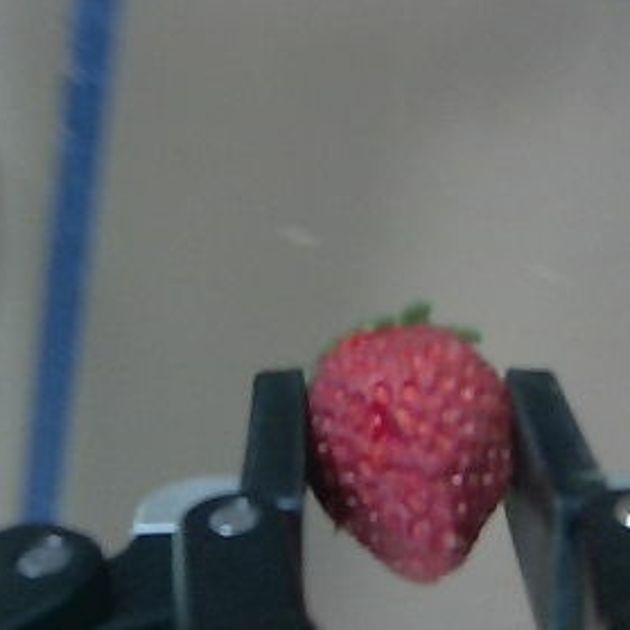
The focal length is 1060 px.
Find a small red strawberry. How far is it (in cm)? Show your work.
Position in the image: (407, 403)
Opposite edges: (349, 529), (471, 336)
Apparent span = sqrt((471 - 349)**2 + (529 - 336)**2) = 228 px
Physical span ~ 3.2 cm
Depth = focal length * physical span / apparent span = 1060 * 3.2 / 228 = 14.9 cm
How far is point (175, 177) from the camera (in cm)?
22.2
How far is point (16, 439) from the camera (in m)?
0.248
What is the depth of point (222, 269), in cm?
23.2
